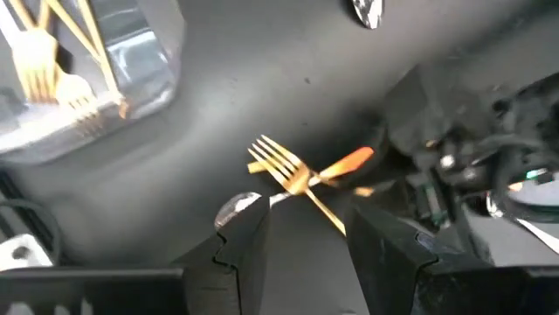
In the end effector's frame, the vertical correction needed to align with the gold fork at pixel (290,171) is 0.046 m down.
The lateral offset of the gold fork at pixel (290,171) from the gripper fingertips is 0.003 m left.
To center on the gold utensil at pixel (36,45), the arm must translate left.
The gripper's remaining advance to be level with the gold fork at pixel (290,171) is 0.153 m.
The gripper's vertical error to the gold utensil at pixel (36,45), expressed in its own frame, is 0.065 m up.
